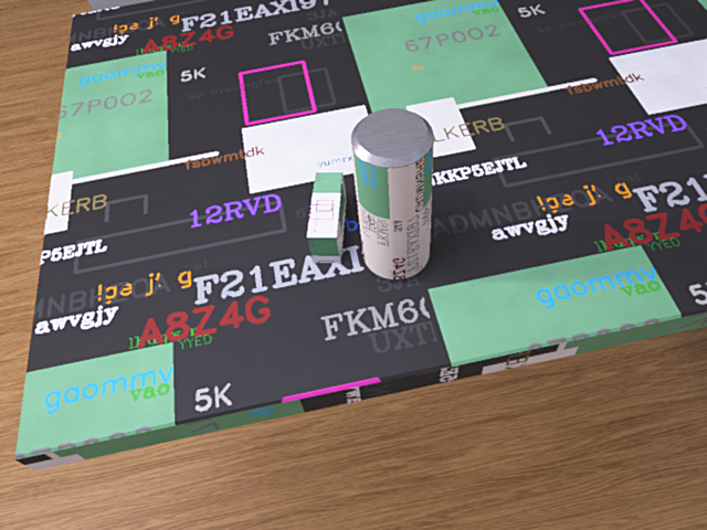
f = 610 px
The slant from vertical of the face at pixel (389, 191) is 0 deg.
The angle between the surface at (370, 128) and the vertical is 90 deg.
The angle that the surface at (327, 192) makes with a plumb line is 90 deg.
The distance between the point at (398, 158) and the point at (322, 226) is 118 millimeters.
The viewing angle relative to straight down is 35 deg.
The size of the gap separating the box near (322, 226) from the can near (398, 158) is 18 millimeters.
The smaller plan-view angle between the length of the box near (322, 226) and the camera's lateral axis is 87 deg.
